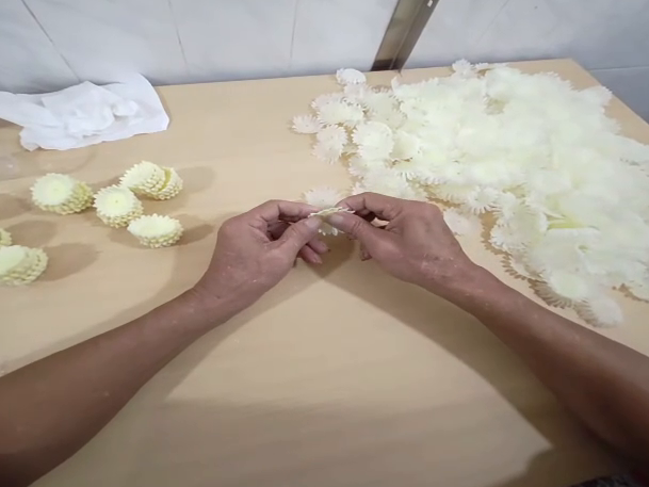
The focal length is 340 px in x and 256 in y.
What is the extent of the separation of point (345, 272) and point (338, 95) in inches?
12.27

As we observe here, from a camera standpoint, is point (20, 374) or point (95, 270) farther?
point (95, 270)

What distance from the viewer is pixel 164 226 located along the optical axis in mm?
310

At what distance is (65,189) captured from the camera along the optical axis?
0.287 m

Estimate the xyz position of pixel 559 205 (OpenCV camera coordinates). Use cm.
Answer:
(25.1, -5.9, 39.5)

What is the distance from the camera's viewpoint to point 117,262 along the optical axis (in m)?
0.319

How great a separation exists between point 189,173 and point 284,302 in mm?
213

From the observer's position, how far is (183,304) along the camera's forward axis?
0.876 feet

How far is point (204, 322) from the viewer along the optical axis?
0.272 m

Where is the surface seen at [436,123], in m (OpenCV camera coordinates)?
(0.128, -0.181, 0.375)

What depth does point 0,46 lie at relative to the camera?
0.982ft

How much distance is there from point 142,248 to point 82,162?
0.162m

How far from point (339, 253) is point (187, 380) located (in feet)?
0.638

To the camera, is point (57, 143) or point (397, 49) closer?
point (57, 143)

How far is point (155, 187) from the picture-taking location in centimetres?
31.6

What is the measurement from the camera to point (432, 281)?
286 millimetres

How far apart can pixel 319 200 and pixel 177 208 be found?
15.7cm

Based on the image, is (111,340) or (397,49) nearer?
(111,340)

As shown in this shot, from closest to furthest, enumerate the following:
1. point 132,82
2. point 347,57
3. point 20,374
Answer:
point 20,374 → point 132,82 → point 347,57

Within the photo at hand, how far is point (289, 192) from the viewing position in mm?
381

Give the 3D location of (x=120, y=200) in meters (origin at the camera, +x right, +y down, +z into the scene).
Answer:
(-0.199, -0.054, 0.302)

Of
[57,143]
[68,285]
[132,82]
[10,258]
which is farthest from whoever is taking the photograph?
[132,82]

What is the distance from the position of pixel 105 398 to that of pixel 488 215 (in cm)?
40.7
